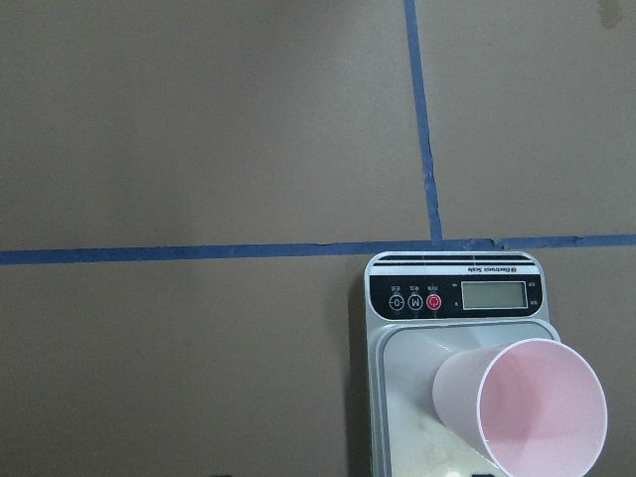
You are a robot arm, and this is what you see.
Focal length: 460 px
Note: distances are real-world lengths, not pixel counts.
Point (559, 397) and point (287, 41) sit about 13.2 inches from each other.
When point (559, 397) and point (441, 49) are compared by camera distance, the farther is point (441, 49).
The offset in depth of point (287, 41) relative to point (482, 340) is 2.2 inches.
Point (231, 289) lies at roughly 13.7 inches from the camera.
